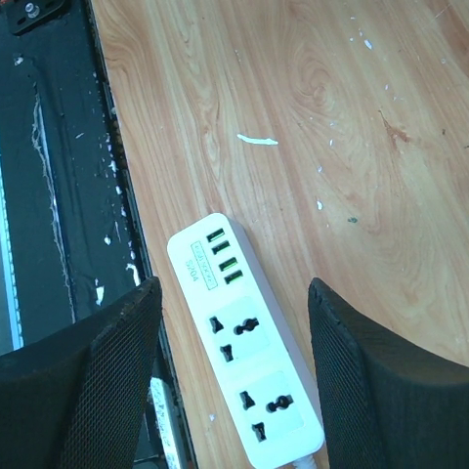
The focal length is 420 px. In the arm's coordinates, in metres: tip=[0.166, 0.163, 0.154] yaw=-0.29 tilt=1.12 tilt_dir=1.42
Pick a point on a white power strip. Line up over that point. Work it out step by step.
White power strip: at (256, 359)
Going straight down, the gripper lands at: (301, 308)
Error right in the image ~ -0.023 m
Error up in the image ~ -0.032 m
Image right, in the arm's axes = (cos(yaw), sin(yaw)) = (cos(-0.29), sin(-0.29)) = (0.958, -0.286)
Image up, in the arm's axes = (-sin(yaw), cos(yaw)) = (0.286, 0.958)
Move = error right * image right + error up * image up = -0.023 * (0.958, -0.286) + (-0.032) * (0.286, 0.958) = (-0.031, -0.024) m
Goal = tip + move = (0.166, 0.163) + (-0.031, -0.024) = (0.135, 0.139) m
Length of the move = sqrt((-0.031)**2 + (-0.024)**2) = 0.039 m
Already lined up (within 0.02 m)? 0.039 >= 0.02, so no
